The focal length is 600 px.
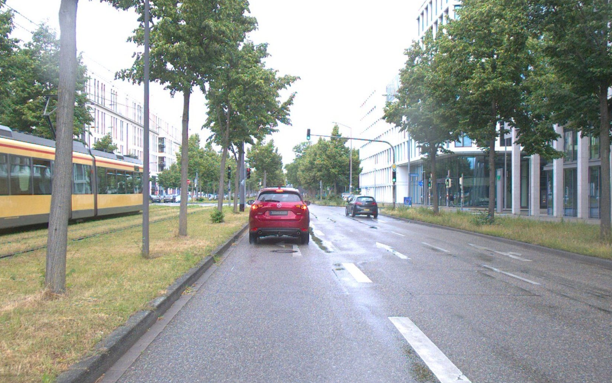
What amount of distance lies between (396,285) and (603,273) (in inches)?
206

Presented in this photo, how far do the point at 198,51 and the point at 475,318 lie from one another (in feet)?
33.2

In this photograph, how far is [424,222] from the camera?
106 feet

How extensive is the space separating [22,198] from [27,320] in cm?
1530

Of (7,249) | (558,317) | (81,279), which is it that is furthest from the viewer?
(7,249)

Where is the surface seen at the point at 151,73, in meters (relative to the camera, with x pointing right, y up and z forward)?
(-3.84, 2.78, 14.87)

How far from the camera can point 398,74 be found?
38675 millimetres

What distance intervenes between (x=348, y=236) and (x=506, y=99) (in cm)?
1030

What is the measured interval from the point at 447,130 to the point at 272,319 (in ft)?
98.9

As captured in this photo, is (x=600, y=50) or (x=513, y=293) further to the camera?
(x=600, y=50)

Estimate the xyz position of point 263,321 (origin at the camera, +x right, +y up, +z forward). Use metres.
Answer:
(-0.50, -1.48, 7.20)

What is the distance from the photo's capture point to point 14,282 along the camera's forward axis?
30.3 feet

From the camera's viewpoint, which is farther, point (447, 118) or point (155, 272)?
point (447, 118)

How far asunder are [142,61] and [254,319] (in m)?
9.28

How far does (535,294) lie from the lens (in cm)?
961

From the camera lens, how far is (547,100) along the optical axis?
18.5 m

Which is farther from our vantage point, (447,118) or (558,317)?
(447,118)

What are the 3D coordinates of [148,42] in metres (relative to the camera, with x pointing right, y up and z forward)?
(-3.29, 2.95, 12.55)

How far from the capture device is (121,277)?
8.46m

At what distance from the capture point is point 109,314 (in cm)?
659

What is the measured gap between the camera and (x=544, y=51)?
715 inches

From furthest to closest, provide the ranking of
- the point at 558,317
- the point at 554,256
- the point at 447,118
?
the point at 447,118 → the point at 554,256 → the point at 558,317

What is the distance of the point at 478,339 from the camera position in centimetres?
645
